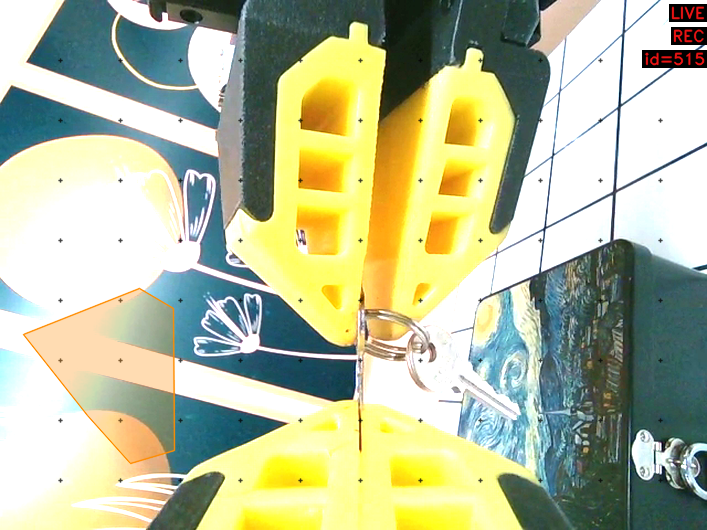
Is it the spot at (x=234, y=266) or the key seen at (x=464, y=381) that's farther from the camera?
The spot at (x=234, y=266).

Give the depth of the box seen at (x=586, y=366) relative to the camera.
0.255 m.

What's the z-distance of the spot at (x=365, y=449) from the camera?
0.071 m.

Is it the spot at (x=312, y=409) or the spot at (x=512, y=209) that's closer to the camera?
The spot at (x=512, y=209).

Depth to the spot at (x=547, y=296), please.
0.312 m.

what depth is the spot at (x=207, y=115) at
0.683 m.

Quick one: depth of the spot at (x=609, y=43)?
0.488 m.

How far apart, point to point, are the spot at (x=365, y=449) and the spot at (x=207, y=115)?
0.707 m.

